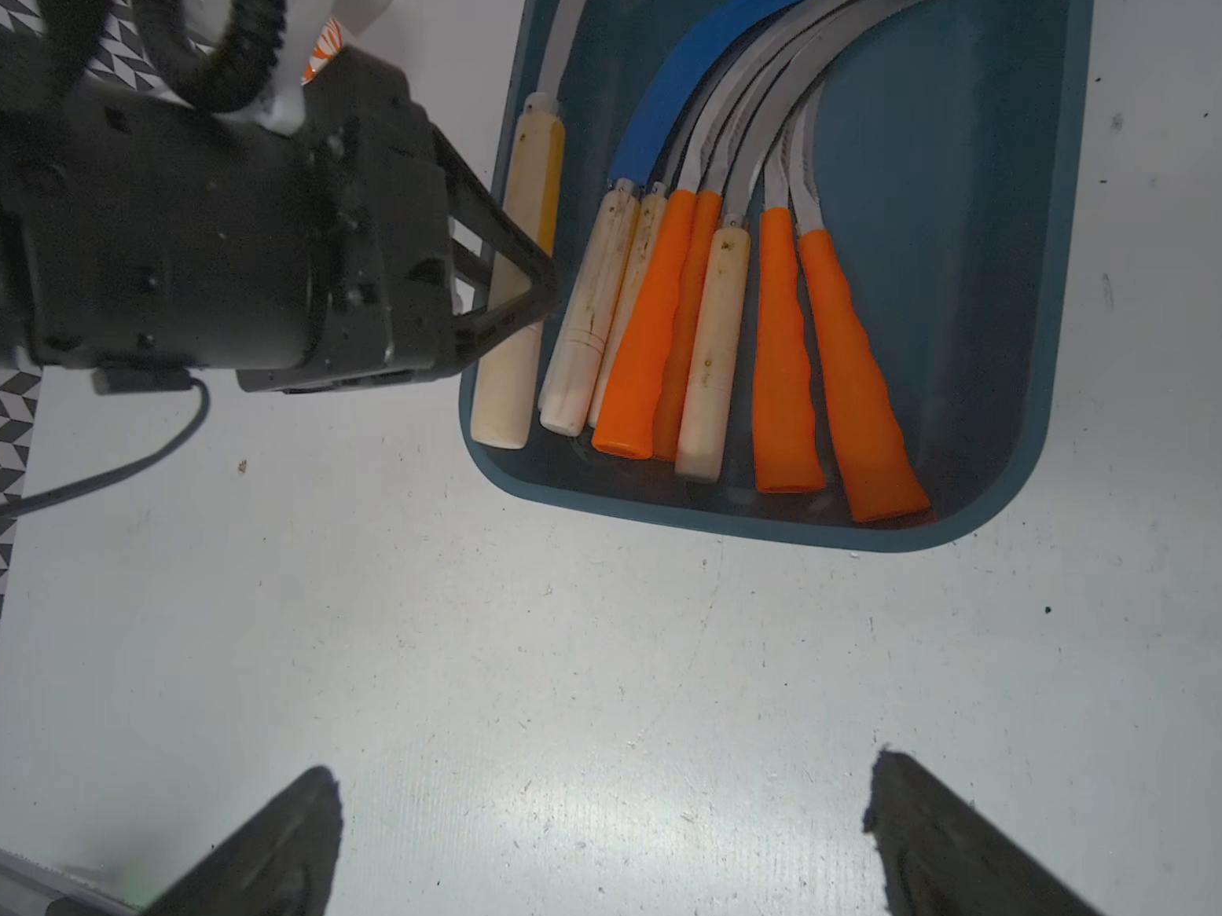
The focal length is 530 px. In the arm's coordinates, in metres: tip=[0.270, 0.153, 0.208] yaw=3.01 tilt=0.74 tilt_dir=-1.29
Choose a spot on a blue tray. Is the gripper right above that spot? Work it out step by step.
Blue tray: pixel (948, 138)
Going straight down, the gripper lands at: (692, 660)
Error right in the picture ~ 0.134 m
Error up in the picture ~ 0.238 m
Picture right, in the arm's axes = (cos(yaw), sin(yaw)) = (cos(3.01), sin(3.01)) = (-0.991, 0.131)
Picture up, in the arm's axes = (-sin(yaw), cos(yaw)) = (-0.131, -0.991)
Move = error right * picture right + error up * picture up = 0.134 * (-0.991, 0.131) + 0.238 * (-0.131, -0.991) = (-0.164, -0.218) m
New position = tip + move = (0.270, 0.153) + (-0.164, -0.218) = (0.106, -0.065) m
Distance to move = sqrt((-0.164)**2 + (-0.218)**2) = 0.273 m
Lined up (within 0.02 m)? 0.273 >= 0.02, so no
